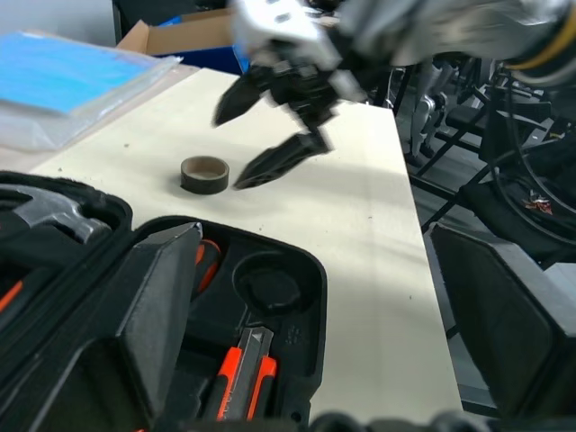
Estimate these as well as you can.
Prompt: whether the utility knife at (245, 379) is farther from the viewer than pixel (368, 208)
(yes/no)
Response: No.

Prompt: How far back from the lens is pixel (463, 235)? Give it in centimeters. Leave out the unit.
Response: 8.7

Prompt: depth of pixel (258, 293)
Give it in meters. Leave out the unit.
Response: 0.236

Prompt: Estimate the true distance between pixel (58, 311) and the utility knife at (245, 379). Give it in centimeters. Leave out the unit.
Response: 10.5

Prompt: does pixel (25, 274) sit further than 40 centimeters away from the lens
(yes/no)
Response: No.

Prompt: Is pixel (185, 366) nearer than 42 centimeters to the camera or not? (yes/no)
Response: Yes.

